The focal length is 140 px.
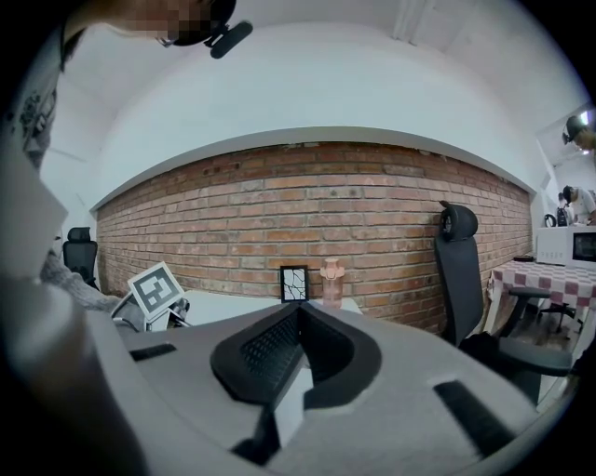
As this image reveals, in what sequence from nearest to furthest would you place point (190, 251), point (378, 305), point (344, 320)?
point (344, 320), point (378, 305), point (190, 251)

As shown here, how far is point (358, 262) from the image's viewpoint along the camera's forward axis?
545mm

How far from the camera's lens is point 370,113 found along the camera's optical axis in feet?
1.38

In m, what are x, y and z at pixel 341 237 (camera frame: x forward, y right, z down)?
(0.556, 0.168, 0.012)

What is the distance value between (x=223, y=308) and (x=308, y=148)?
0.78 meters

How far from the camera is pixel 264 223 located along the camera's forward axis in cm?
58.8

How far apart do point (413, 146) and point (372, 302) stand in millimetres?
738

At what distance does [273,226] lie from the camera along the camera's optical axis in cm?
58.4

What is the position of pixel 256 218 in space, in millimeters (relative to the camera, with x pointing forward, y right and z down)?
(593, -189, -73)

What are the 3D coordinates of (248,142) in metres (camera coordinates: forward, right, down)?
(0.518, -0.222, -0.396)

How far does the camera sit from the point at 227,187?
0.61 metres

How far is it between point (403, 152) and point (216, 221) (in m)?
0.97

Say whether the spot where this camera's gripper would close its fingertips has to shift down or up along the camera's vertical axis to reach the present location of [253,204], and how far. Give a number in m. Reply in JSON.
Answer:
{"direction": "up", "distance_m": 0.185}

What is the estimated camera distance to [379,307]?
525 mm

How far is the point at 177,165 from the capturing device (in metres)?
0.59

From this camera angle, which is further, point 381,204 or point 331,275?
point 381,204

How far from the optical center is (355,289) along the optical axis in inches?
21.28

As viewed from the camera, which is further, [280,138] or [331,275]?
[280,138]

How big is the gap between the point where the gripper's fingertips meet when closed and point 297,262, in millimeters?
466

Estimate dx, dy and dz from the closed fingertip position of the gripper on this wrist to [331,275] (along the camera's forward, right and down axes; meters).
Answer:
(0.331, 0.107, 0.080)

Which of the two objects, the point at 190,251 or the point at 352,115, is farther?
the point at 190,251

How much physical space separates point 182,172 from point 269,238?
68.8 centimetres

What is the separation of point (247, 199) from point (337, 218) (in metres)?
0.41

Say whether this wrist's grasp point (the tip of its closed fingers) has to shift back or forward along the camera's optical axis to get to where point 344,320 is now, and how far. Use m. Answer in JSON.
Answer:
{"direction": "back", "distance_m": 0.029}

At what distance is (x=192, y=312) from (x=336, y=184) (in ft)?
2.55

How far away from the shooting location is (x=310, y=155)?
0.58 m

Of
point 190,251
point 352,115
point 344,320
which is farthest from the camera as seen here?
point 190,251
